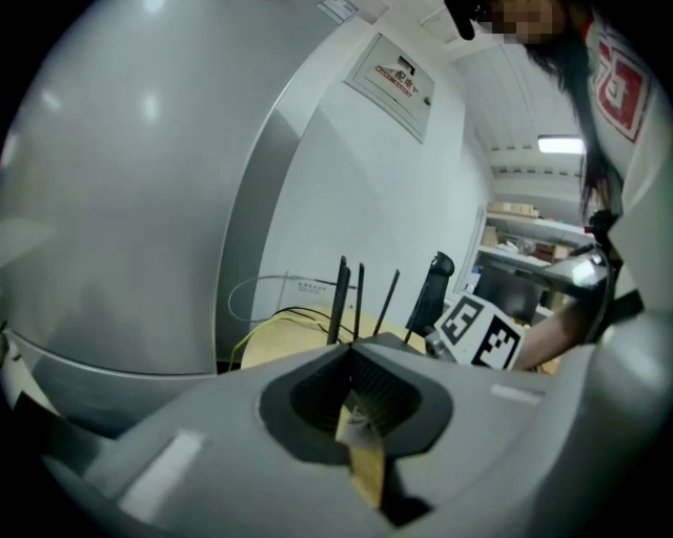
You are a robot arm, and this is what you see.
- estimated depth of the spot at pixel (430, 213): 29.6 inches
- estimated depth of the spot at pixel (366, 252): 25.4 inches
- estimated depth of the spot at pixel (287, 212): 18.8 inches
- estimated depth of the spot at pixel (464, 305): 6.0 inches
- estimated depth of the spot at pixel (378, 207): 24.0 inches
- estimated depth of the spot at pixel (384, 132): 20.5 inches
